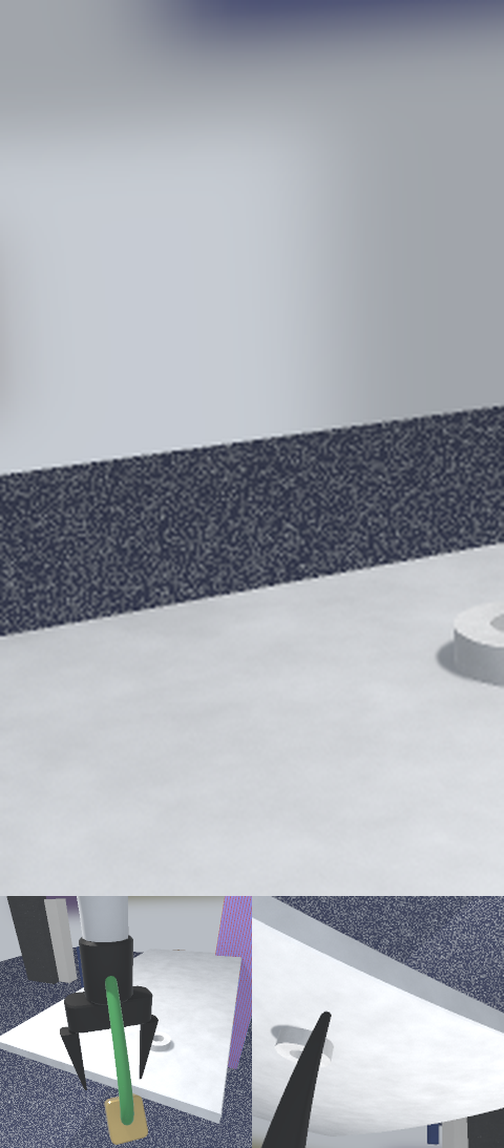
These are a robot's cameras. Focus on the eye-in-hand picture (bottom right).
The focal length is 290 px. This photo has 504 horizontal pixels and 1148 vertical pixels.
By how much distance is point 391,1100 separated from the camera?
544mm

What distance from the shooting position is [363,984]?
0.225 m

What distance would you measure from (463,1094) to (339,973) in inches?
13.59

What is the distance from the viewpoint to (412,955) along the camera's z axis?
139.0cm

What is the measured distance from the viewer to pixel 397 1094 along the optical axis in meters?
0.498

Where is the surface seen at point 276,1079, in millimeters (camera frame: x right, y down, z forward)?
(-193, 112, 528)

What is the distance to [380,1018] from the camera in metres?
0.269

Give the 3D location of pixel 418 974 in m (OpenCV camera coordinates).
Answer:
(0.035, -0.040, 0.244)

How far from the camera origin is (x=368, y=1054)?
34.7cm

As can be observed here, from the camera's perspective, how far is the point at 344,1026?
0.292 metres

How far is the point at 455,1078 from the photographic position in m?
0.397

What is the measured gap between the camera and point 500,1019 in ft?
0.918

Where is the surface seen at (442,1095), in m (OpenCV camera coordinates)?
(0.106, 0.129, 0.485)
